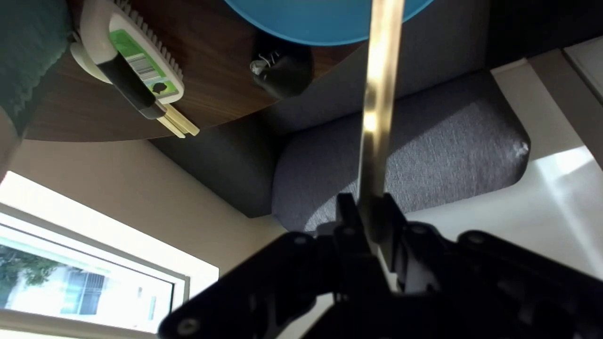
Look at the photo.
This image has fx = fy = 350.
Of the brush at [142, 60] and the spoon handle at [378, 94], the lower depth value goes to the spoon handle.
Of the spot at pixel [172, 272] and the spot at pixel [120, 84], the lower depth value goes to the spot at pixel [120, 84].
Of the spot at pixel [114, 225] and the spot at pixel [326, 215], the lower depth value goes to the spot at pixel [114, 225].
